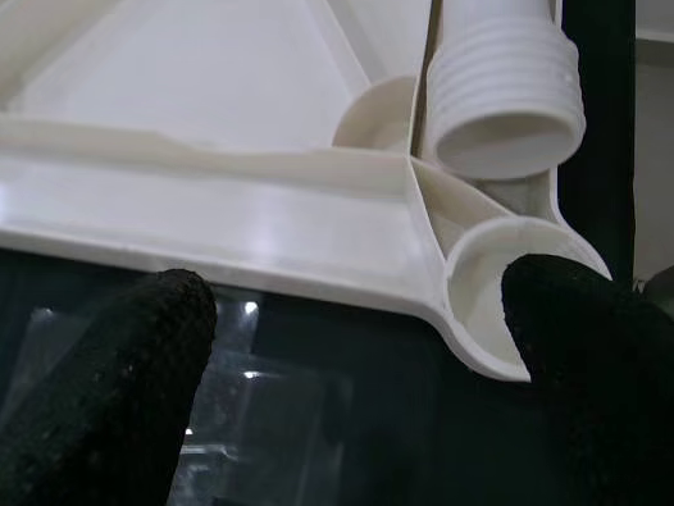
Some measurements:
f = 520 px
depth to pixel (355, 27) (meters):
0.271
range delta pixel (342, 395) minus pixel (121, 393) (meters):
0.157
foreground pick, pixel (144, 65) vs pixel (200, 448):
pixel (200, 448)
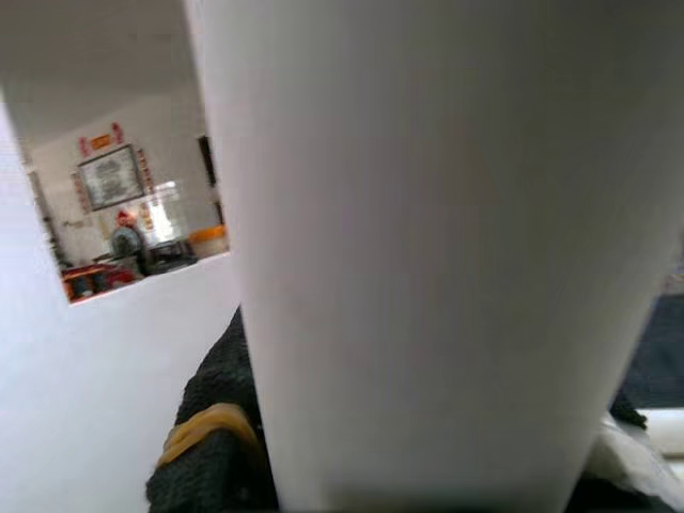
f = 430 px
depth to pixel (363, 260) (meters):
0.049
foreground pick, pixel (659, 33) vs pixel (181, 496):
pixel (659, 33)
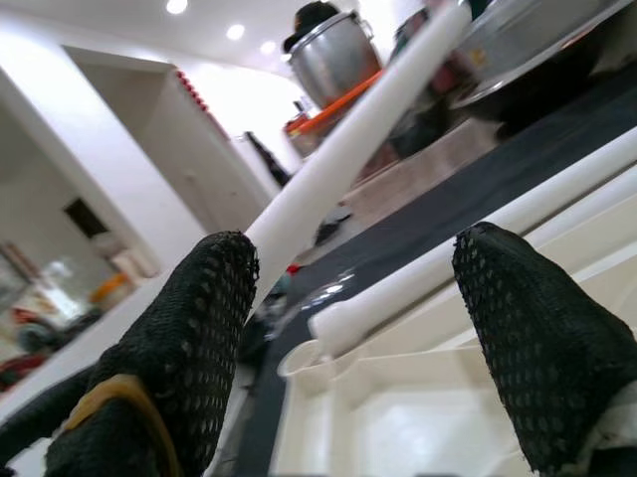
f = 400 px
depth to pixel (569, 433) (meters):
0.061
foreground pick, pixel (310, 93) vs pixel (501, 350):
pixel (501, 350)
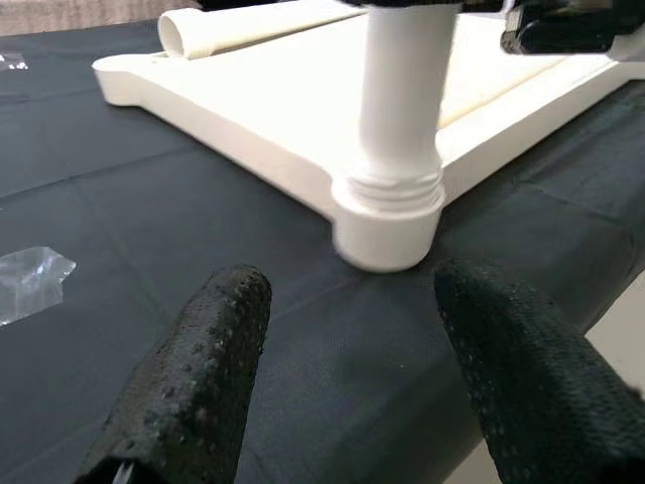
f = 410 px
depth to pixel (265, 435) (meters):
0.144
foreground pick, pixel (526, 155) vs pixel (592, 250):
pixel (592, 250)
